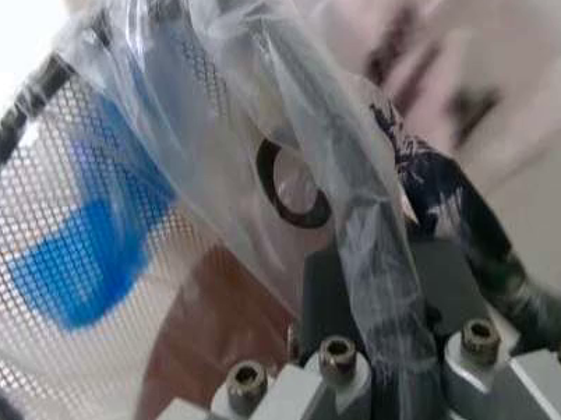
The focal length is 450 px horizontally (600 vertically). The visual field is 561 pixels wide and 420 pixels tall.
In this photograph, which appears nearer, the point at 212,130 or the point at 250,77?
the point at 250,77

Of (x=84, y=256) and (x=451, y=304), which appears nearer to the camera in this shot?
(x=451, y=304)

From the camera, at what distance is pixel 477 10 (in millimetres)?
276

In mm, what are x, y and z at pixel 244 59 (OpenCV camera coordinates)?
(-9, -29, 117)

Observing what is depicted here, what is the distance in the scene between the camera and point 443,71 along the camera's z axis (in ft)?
1.014

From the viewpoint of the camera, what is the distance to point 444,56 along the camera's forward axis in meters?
0.303

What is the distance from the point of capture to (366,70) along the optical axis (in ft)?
1.069

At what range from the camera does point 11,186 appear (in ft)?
0.629

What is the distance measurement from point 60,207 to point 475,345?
0.561ft

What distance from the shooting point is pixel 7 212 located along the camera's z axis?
0.638 feet

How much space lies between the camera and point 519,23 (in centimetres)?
26.9

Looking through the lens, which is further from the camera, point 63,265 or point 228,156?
point 63,265

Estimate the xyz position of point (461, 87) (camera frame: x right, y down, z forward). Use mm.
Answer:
(128, -65, 311)

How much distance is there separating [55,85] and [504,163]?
0.295m

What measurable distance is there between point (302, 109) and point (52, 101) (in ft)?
0.384

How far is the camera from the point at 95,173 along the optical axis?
191 millimetres

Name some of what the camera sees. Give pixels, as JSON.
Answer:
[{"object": "garbage bag", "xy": [230, 74]}]
